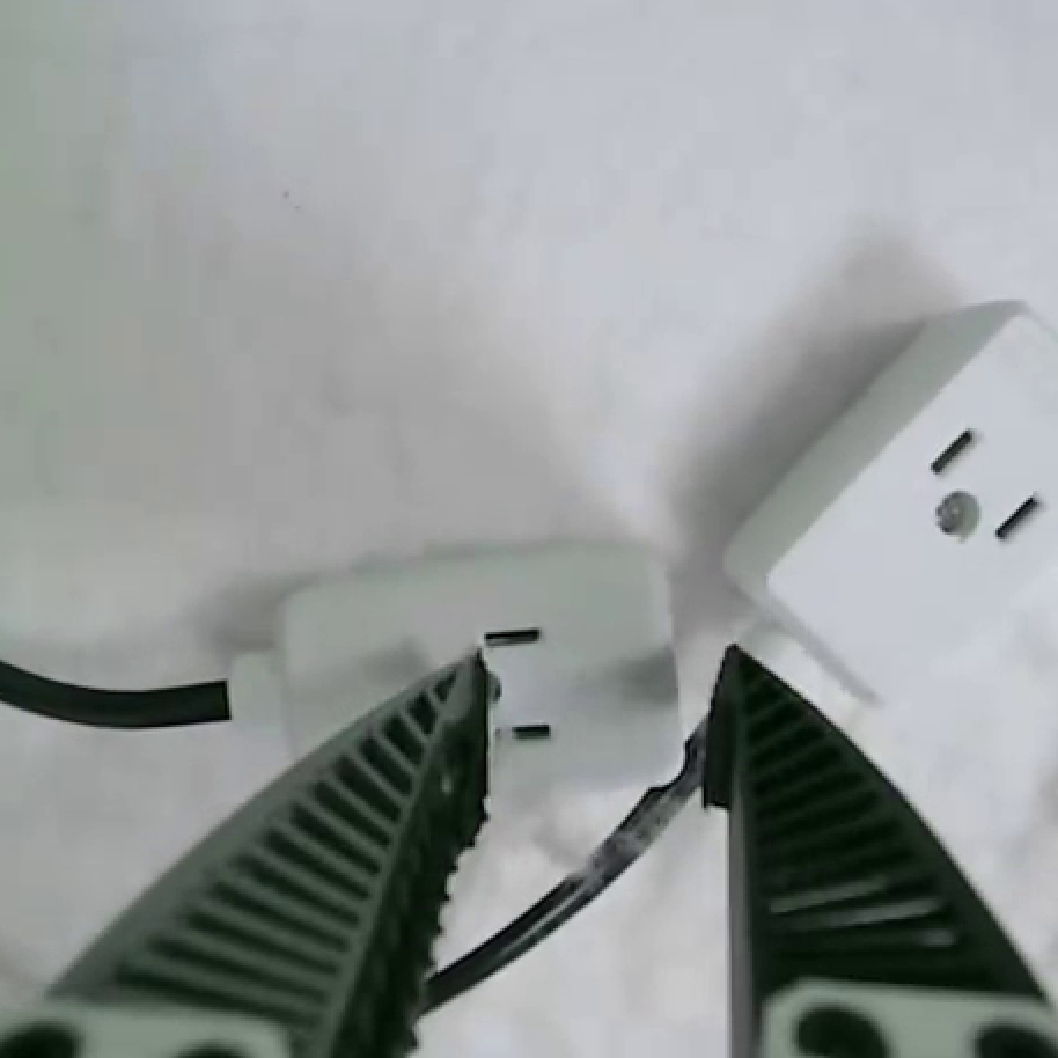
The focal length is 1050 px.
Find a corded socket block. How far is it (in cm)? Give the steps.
Position in the image: (943, 491)
Opposite edges: (846, 414), (1022, 585)
Size in the image = sqrt((1022 - 846)^2 + (585 - 414)^2) = 245 px
Physical size: about 2.9 cm
Depth = focal length * physical size / size in the image = 1050 * 2.9 / 245 = 12.4 cm
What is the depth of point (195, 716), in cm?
13.6
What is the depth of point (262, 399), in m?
0.137
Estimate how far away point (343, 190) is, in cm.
13.4
